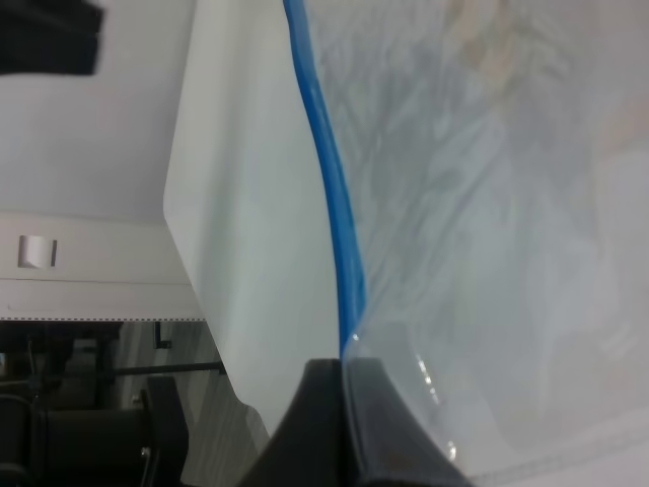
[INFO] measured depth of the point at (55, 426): 50 centimeters.
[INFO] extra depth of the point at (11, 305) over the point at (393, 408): 119 centimeters.
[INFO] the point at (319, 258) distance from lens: 38 centimeters.
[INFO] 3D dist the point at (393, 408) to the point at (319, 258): 29 centimeters.
